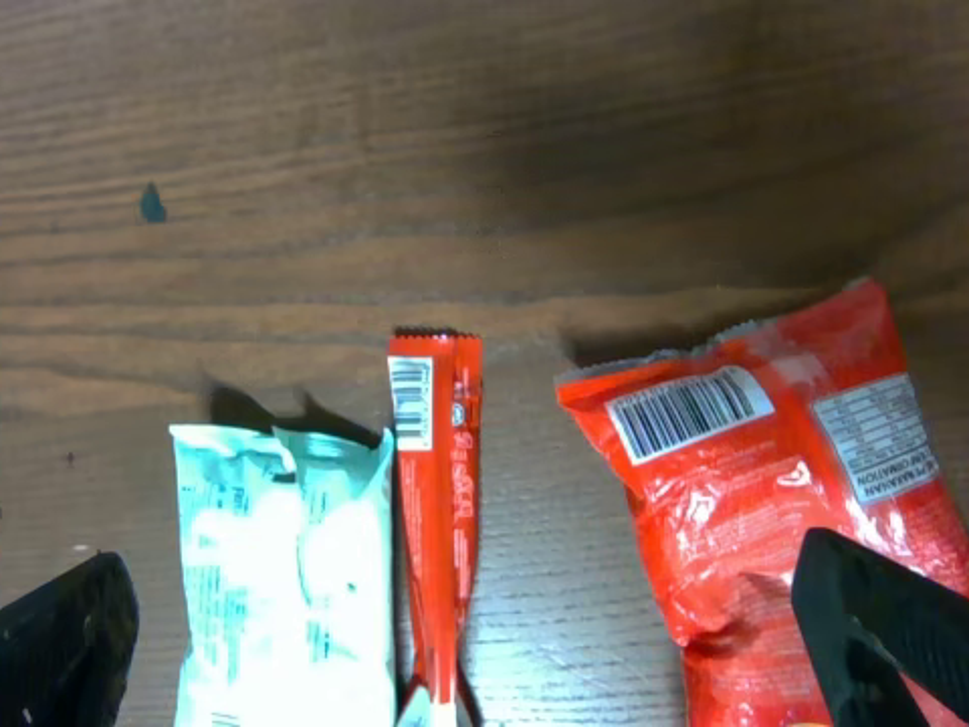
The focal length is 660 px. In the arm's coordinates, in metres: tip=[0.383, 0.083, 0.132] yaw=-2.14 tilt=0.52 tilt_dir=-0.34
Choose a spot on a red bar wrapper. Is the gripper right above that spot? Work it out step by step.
Red bar wrapper: pixel (435, 362)
Spot straight below the gripper: (502, 488)
Gap right in the picture ≈ -0.024 m
Gap up in the picture ≈ 0.044 m
Picture right, in the arm's axes = (cos(yaw), sin(yaw)) = (cos(-2.14), sin(-2.14)) = (-0.539, -0.842)
Picture up, in the arm's axes = (-sin(yaw), cos(yaw)) = (0.842, -0.539)
Move = gap right × picture right + gap up × picture up = -0.024 × (-0.539, -0.842) + 0.044 × (0.842, -0.539) = (0.050, -0.004) m
Goal = tip + move = (0.383, 0.083) + (0.050, -0.004) = (0.433, 0.079) m
Distance to move = √(0.050² + (-0.004)²) = 0.050 m
Lined up (within 0.02 m)? 0.050 ≥ 0.02, so no
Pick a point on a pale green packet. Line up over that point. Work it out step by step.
Pale green packet: pixel (285, 491)
Spot straight below the gripper: (502, 488)
Gap right in the picture ≈ -0.072 m
Gap up in the picture ≈ 0.001 m
Picture right, in the arm's axes = (cos(yaw), sin(yaw)) = (cos(-2.14), sin(-2.14)) = (-0.539, -0.842)
Picture up, in the arm's axes = (-sin(yaw), cos(yaw)) = (0.842, -0.539)
Move = gap right × picture right + gap up × picture up = -0.072 × (-0.539, -0.842) + 0.001 × (0.842, -0.539) = (0.040, 0.060) m
Goal = tip + move = (0.383, 0.083) + (0.040, 0.060) = (0.423, 0.143) m
Distance to move = √(0.040² + 0.060²) = 0.072 m
Lined up before moving (within 0.02 m)? 0.072 ≥ 0.02, so no
